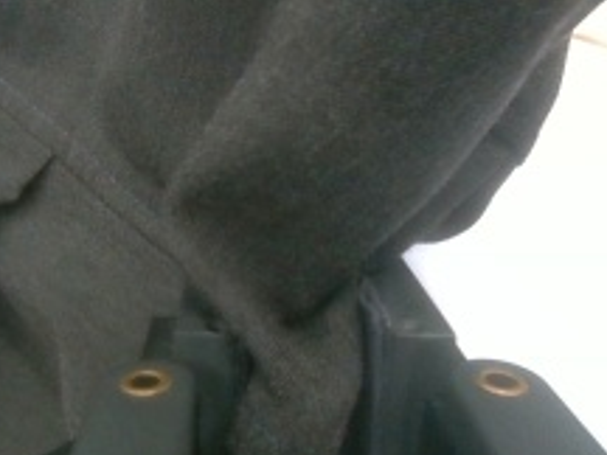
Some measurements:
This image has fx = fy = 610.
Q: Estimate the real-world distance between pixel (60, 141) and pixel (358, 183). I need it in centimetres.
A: 8.3
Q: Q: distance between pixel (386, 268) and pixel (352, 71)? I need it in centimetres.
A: 3.3
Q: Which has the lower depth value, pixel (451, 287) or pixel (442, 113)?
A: pixel (442, 113)
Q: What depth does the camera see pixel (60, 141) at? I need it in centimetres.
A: 13.6
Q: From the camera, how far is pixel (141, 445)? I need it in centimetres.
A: 5.9
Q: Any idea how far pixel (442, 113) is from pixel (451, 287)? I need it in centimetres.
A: 17.4
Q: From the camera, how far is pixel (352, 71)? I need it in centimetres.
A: 7.6
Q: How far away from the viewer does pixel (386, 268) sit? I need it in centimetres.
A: 9.6
